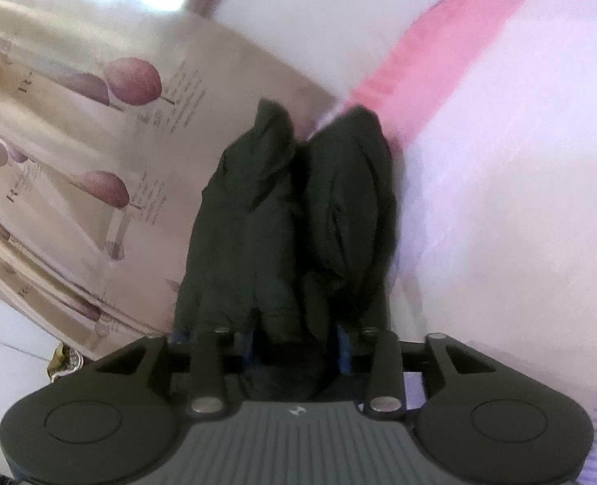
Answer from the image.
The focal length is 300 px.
**Question:** what depth is the spot at pixel x=170, y=125 at
**Answer:** 52.3 cm

**Question:** camera to the spot at pixel x=125, y=123 distance pls
**Answer:** 54.5 cm

**Question:** Can you tell how far the spot at pixel x=155, y=172 is from the camera?
**Answer:** 61.6 cm

**Question:** Could you figure out which of the spot at pixel x=470, y=244 and the spot at pixel x=187, y=120 is farther away?
**Answer:** the spot at pixel x=187, y=120

**Question:** Next: the spot at pixel x=476, y=253 or the spot at pixel x=122, y=71, which is closer to the camera?
**Answer:** the spot at pixel x=476, y=253

